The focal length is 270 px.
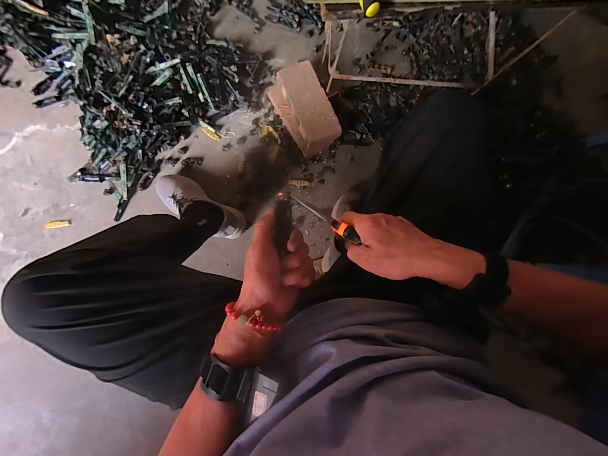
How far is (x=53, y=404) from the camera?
0.692 metres

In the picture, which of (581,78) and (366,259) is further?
(581,78)

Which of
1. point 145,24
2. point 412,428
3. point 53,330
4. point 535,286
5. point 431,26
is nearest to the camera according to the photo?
point 412,428

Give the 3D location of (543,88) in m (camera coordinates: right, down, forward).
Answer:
(0.707, -0.411, 0.799)

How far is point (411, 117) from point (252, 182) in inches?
19.02

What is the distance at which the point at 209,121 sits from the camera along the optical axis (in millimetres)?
774

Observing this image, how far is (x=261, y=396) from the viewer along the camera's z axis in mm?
254

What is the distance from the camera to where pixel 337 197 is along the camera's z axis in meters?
0.806

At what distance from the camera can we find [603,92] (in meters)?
0.775

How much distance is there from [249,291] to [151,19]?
87.3cm

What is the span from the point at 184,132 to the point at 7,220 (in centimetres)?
51.2

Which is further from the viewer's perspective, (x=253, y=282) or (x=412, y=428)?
(x=253, y=282)

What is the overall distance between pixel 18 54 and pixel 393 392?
44.38 inches

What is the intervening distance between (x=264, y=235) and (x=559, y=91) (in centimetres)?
104.0

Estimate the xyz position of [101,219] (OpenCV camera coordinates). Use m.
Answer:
(-0.545, -0.024, 0.730)

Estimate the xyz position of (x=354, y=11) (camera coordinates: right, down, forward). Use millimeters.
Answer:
(74, -318, 398)

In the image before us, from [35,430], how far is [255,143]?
3.029 feet

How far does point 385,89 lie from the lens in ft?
2.686

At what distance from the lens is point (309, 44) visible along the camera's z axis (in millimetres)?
815

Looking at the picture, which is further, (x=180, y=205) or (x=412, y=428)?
(x=180, y=205)

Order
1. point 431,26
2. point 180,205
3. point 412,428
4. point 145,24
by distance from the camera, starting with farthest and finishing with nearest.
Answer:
point 431,26 > point 145,24 > point 180,205 > point 412,428

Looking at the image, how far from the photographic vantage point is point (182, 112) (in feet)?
2.479

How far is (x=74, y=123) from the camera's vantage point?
29.05 inches
